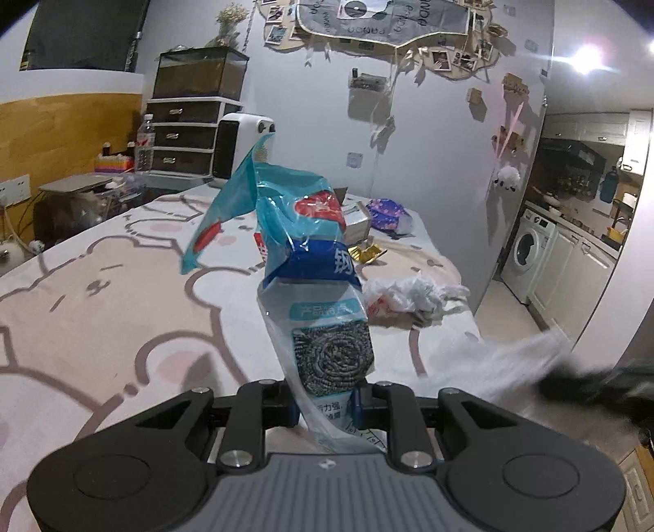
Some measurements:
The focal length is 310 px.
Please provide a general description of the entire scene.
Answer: A black gripper is positioned before a table covered with a cloth bearing cartoon animal drawings, on which several packages and a crumpled white bag rest. Behind the table are a stack of drawers and a pale wall decorated with photographs. A kitchen area with white cabinets is visible to the right.
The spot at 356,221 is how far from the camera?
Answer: Roughly 0.538m from the viewpoint.
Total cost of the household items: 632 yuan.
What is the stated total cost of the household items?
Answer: The stated total cost of the household items is 632 yuan.
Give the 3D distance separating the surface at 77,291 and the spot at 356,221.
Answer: They're about 0.461m apart.
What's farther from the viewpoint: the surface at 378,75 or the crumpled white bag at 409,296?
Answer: Probably the surface at 378,75.
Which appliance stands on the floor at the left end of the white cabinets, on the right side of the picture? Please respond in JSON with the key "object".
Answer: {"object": "front-loading washing machine"}
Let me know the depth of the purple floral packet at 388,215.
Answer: Maybe 0.707m.
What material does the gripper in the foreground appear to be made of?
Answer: Black plastic
